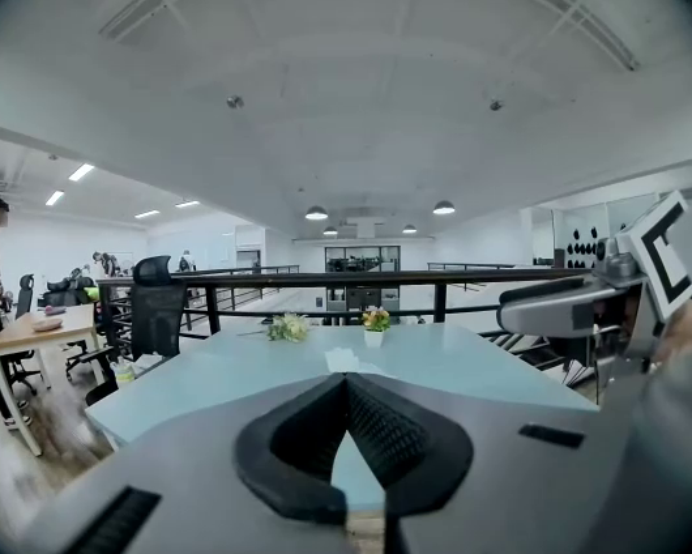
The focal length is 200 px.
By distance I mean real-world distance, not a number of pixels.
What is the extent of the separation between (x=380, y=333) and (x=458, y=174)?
209.16 inches

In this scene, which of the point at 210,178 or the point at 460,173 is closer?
the point at 210,178

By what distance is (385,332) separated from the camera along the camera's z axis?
2.835 feet

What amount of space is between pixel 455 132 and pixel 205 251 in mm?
6414

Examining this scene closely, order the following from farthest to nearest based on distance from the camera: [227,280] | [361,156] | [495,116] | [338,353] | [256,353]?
1. [361,156]
2. [495,116]
3. [227,280]
4. [256,353]
5. [338,353]

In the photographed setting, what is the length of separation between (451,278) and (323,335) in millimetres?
745

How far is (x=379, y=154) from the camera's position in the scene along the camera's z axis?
3.762 m

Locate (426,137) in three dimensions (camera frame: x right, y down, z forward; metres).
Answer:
(1.552, -2.662, 3.159)

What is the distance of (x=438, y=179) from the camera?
4.613m

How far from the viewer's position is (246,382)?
0.466 meters

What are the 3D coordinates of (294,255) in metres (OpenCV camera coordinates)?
(-1.779, -0.742, 6.629)

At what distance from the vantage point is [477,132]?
279.3 centimetres

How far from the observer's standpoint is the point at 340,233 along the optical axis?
6.918 meters

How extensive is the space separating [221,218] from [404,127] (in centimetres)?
501.9

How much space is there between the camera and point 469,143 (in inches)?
122.83

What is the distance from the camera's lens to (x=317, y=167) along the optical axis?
415.3cm

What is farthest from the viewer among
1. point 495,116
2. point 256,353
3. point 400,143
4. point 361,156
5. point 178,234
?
point 178,234

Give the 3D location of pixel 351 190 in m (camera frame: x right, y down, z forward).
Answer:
(0.173, -2.467, 5.300)

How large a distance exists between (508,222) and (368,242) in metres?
4.158

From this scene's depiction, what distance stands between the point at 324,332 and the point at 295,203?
5781mm

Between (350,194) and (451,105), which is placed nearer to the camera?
(451,105)

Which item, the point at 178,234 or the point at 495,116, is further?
the point at 178,234

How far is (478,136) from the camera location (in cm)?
287.9
